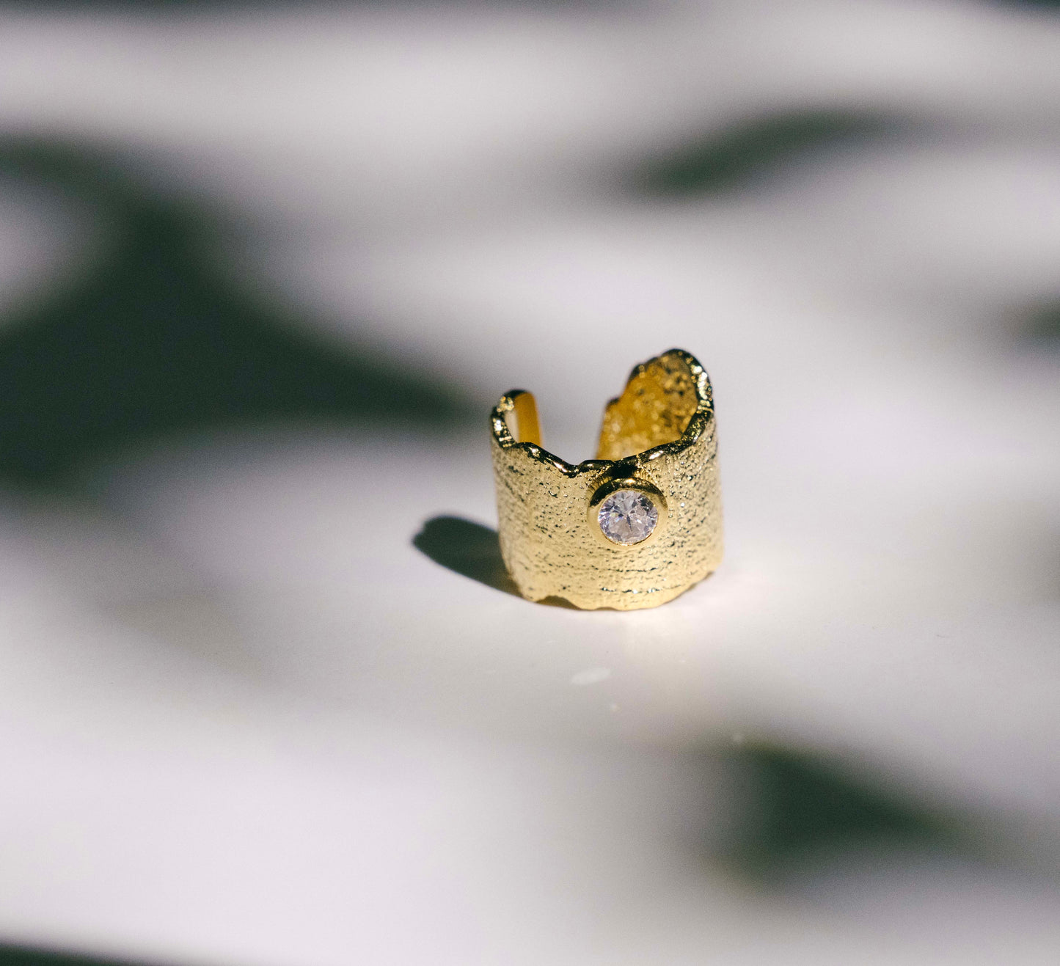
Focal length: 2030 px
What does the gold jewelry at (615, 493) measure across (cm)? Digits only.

1.5

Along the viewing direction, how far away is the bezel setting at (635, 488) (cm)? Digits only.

11.4

